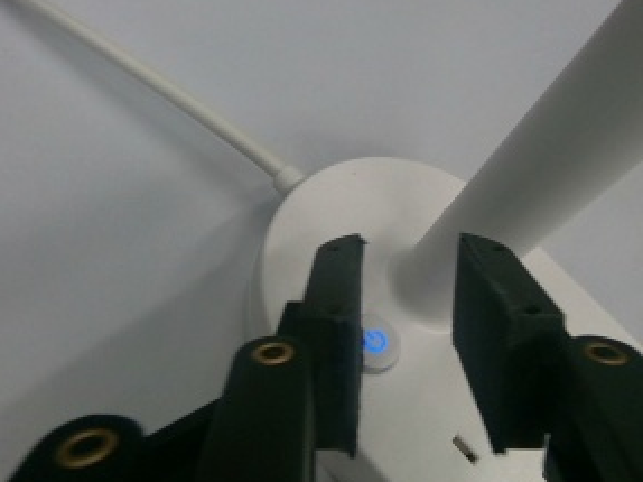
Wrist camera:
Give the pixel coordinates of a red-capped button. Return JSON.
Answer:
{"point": null}
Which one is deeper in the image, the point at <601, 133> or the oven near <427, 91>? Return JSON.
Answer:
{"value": null}
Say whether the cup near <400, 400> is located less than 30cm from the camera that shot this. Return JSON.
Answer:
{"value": null}
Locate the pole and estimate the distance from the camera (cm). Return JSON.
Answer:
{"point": [610, 122], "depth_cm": 7.7}
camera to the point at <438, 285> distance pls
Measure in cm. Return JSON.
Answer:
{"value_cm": 12.5}
